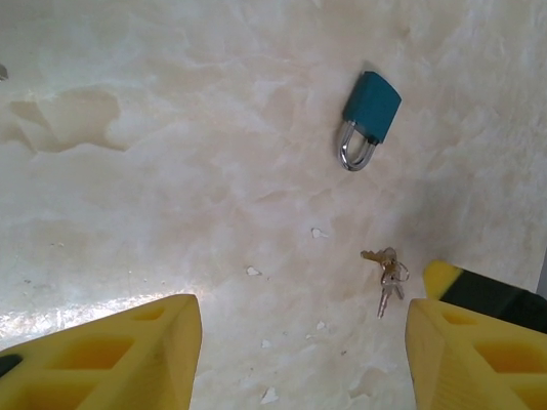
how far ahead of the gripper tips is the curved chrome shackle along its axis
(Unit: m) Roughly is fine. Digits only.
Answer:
0.18
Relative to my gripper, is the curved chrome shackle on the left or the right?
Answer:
right
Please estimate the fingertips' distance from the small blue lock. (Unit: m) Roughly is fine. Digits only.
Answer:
0.19
